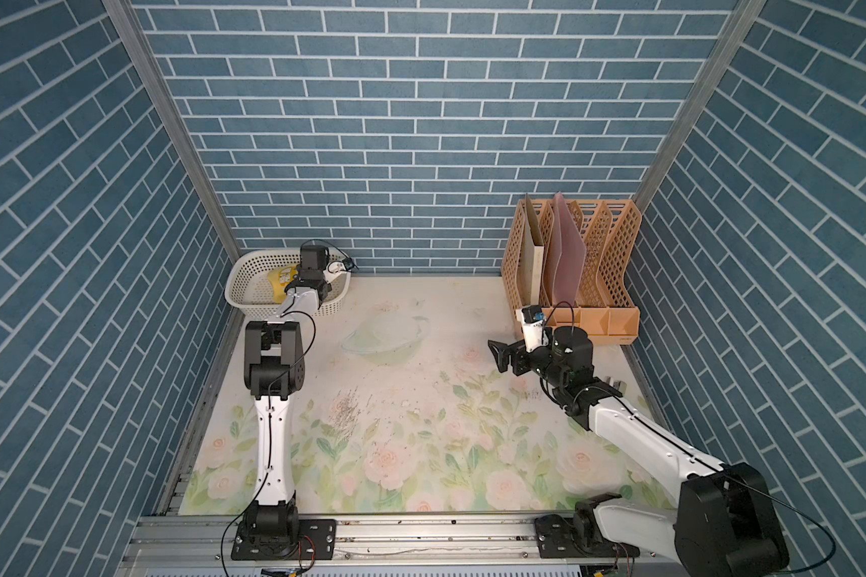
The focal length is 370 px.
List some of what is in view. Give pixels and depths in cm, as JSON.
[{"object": "pink file folder", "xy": [565, 249], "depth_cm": 93.7}]
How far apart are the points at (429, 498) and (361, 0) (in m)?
1.018
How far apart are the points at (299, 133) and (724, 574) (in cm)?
106.8
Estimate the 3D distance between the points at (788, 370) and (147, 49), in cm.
136.4
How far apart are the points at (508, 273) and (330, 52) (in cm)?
76.1
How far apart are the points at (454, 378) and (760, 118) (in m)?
0.826
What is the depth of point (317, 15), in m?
0.731
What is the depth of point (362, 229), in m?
1.131
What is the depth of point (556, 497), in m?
0.812
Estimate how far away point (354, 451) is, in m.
0.868
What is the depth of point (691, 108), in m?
0.837
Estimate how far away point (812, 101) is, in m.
0.607
